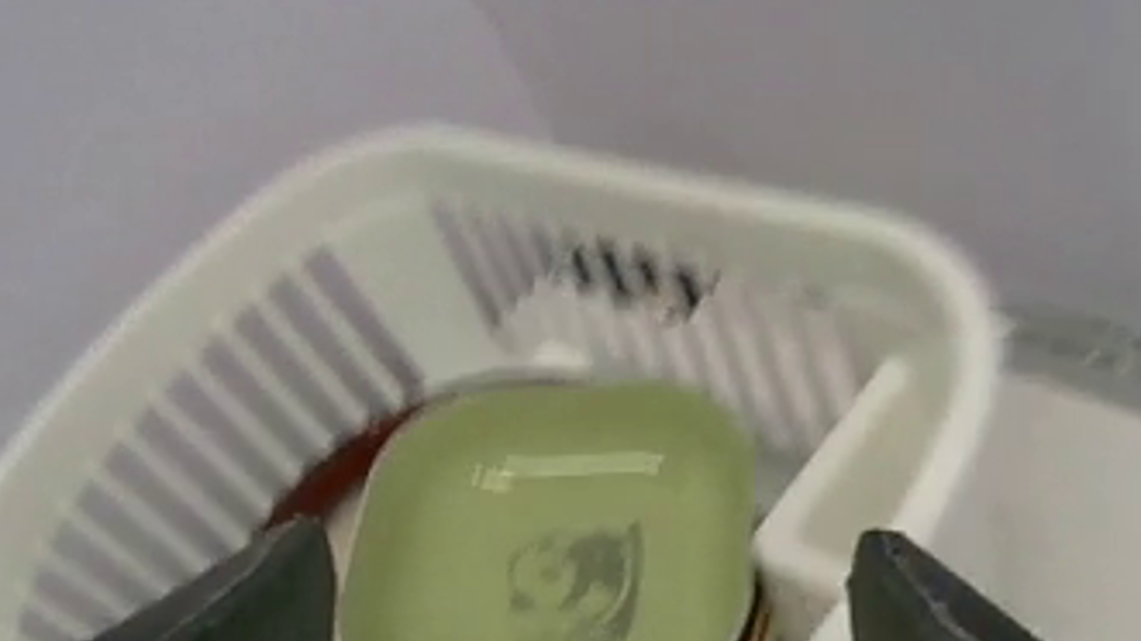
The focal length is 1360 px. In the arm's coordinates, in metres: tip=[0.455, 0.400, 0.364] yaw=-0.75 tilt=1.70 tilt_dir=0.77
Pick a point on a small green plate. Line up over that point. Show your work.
Small green plate: at (549, 573)
Going straight down, the gripper lands: below the picture
Gap right in the picture: about -0.131 m
Gap up in the picture: about 0.225 m
Picture right, in the arm's axes = (cos(yaw), sin(yaw)) = (cos(-0.75), sin(-0.75)) = (0.732, -0.682)
Picture up, in the arm's axes = (-sin(yaw), cos(yaw)) = (0.682, 0.732)
Move = gap right * picture right + gap up * picture up = -0.131 * (0.732, -0.682) + 0.225 * (0.682, 0.732) = (0.058, 0.254) m
New position = tip + move = (0.455, 0.400) + (0.058, 0.254) = (0.513, 0.654) m
Distance to move = sqrt(0.058^2 + 0.254^2) = 0.261 m
Lined up before moving (within 0.02 m)? 0.261 >= 0.02, so no
